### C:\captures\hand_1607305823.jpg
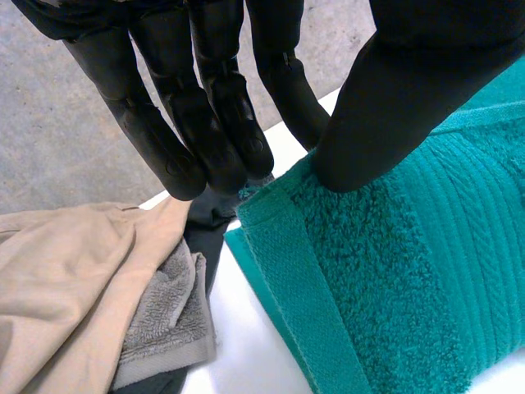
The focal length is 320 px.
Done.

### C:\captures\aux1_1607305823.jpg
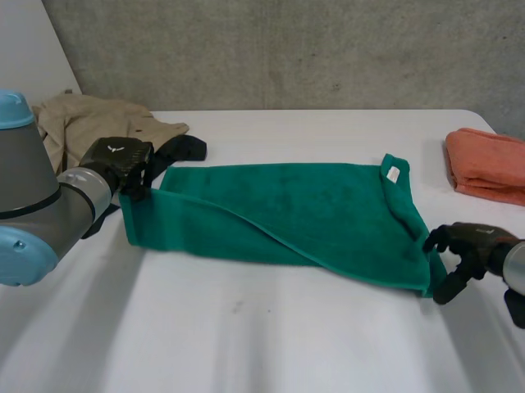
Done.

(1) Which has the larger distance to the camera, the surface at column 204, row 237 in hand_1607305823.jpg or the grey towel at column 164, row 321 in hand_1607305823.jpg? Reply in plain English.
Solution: The surface at column 204, row 237 in hand_1607305823.jpg is farther.
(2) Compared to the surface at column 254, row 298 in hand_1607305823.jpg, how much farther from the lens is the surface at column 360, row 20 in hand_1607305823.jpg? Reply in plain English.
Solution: 38.6 centimetres farther.
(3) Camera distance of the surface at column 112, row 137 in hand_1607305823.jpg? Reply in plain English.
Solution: Somewhere near 58.5 centimetres.
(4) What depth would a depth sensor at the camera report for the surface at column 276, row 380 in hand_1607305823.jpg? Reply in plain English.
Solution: Around 21.5 centimetres.
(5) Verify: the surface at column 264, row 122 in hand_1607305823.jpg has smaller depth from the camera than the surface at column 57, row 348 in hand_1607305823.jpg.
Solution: No
